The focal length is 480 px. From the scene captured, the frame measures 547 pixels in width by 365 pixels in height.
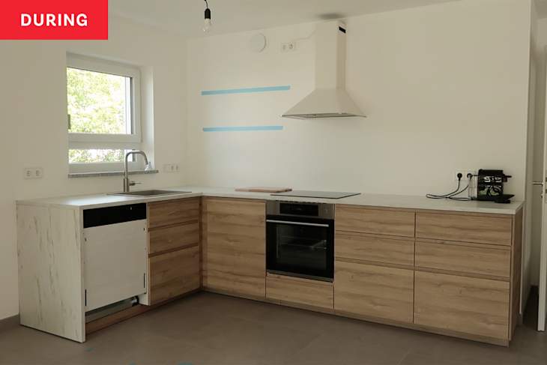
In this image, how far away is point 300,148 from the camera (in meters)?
4.34

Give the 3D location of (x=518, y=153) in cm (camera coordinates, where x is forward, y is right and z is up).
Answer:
(346, 175, 21)

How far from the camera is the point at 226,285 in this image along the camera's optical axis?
402 cm

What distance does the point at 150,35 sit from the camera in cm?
446

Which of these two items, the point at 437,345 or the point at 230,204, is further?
the point at 230,204

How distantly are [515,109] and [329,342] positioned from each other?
2.10 meters

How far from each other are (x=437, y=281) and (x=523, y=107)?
4.57ft

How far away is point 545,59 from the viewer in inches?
154

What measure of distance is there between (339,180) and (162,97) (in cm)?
188

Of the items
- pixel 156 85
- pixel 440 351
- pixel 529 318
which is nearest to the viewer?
pixel 440 351

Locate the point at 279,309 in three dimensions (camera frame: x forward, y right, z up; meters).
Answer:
(3.76, 0.04, -0.98)

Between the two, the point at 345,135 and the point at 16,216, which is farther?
the point at 345,135

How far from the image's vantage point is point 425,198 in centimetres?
365

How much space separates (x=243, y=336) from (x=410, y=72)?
2.35 meters

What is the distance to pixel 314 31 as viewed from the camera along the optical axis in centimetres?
421

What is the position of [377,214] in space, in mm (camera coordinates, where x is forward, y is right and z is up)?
(3348, 716, -222)

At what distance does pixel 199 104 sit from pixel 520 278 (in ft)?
10.6

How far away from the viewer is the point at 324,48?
157 inches

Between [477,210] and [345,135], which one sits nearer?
[477,210]

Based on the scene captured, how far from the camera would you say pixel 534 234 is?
411 centimetres

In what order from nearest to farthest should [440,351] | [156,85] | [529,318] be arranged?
[440,351]
[529,318]
[156,85]

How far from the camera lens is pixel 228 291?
404cm

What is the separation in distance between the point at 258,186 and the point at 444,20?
2100mm
